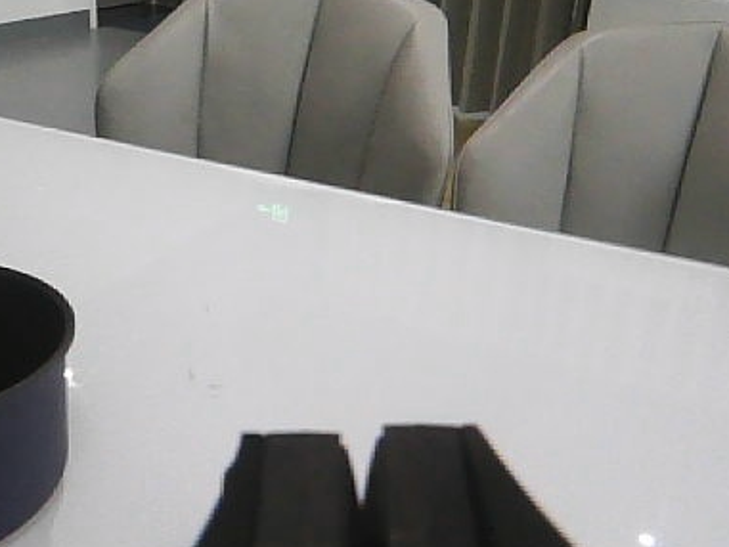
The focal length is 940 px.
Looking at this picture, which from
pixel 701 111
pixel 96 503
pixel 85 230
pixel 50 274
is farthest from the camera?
pixel 701 111

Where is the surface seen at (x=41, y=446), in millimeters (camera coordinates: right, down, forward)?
(-154, 82, 450)

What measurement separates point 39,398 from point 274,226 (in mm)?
435

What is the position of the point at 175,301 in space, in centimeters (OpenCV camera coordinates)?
(-14.1, 2.1, 69.9)

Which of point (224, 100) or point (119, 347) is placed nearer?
point (119, 347)

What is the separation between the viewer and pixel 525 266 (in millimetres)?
821

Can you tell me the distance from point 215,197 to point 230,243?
0.113 m

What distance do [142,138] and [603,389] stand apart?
80.8cm

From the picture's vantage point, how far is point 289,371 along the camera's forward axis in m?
0.622

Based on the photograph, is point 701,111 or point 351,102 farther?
point 351,102

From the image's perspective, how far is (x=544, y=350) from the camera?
68.4 centimetres

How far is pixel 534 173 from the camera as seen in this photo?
3.744 ft

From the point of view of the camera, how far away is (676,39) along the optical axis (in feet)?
3.786

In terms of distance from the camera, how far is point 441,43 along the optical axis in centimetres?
120.4

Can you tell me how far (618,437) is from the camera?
1.929 ft

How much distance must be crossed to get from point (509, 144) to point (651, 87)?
0.619ft

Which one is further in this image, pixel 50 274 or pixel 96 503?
pixel 50 274

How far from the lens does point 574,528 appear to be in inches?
19.79

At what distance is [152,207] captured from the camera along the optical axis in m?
0.867

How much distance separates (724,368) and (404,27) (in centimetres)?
68.5

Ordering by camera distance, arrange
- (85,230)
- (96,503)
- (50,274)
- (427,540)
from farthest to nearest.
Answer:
(85,230), (50,274), (96,503), (427,540)

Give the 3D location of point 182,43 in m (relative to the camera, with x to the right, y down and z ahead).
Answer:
(-0.246, -0.312, 1.260)

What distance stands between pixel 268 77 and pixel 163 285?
0.631 m
